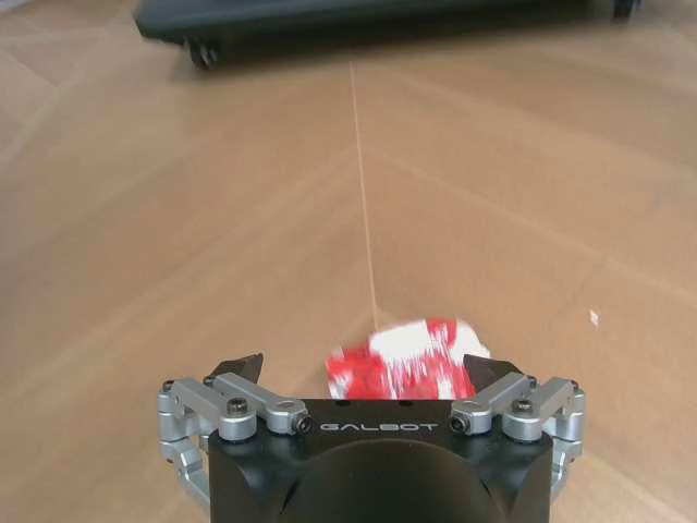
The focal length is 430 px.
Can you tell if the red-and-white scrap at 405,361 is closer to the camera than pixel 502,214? Yep
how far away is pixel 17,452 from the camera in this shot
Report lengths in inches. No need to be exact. 10 inches
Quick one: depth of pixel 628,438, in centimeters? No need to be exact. 23 centimeters
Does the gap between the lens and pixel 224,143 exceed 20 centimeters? Yep
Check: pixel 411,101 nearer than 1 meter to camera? Yep
